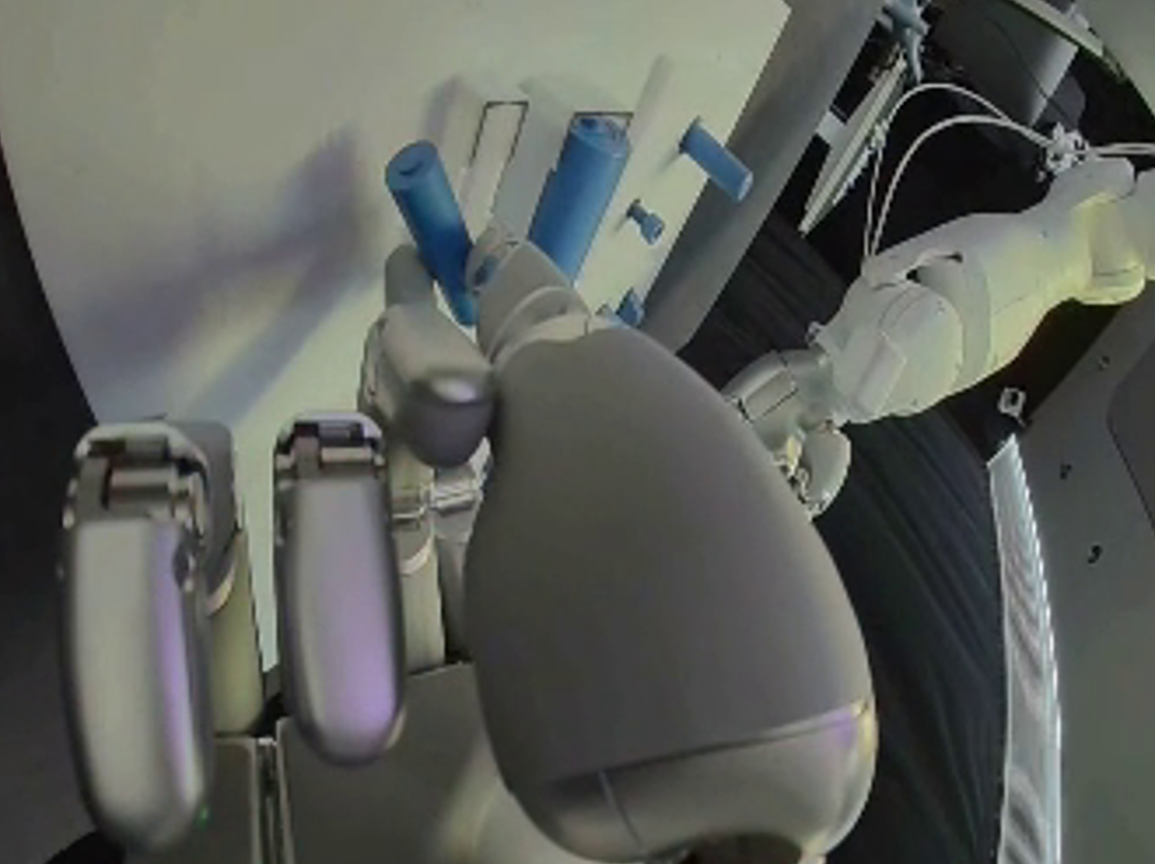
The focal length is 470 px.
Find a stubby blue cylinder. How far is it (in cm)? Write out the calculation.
Position in the image: (579, 194)
Opposite edges: (546, 182), (607, 207)
Apparent size = sqrt((607 - 546)^2 + (207 - 182)^2) = 66 px
Real size ≈ 2.3 cm
Depth = focal length * real size / apparent size = 470 * 2.3 / 66 = 16.4 cm
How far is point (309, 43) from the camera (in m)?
0.088
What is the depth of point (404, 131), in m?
0.122
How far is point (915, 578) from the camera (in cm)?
122.5
